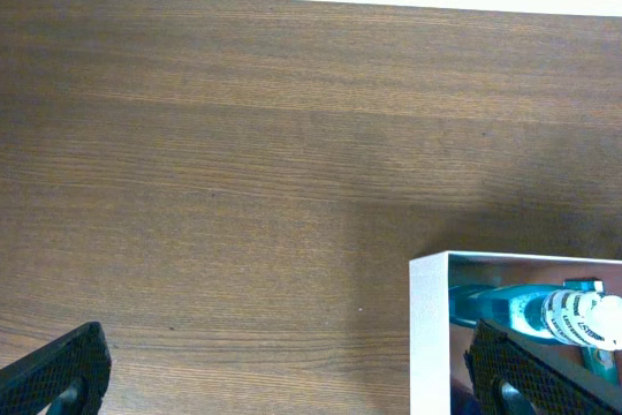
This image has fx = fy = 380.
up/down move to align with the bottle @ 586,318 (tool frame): 0.076 m down
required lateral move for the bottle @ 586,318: Right
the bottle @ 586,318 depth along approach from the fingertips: 0.090 m
